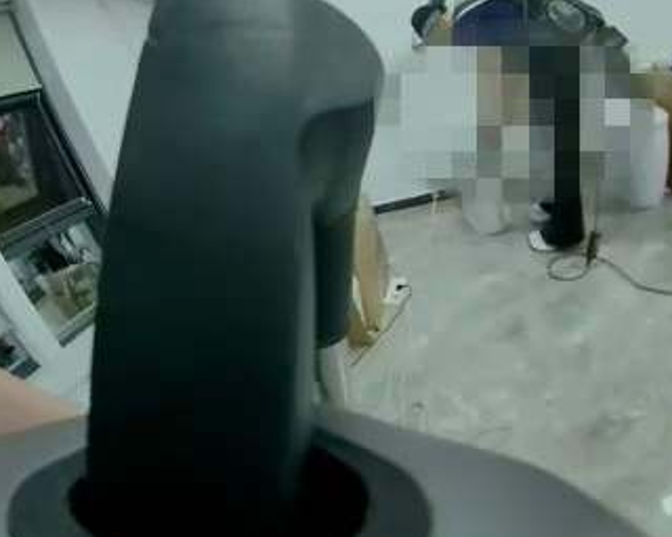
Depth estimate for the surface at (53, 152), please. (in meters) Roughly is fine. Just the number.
1.34

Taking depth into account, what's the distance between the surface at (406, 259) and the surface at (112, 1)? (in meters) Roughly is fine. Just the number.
2.74

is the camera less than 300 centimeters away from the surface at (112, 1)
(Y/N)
Y

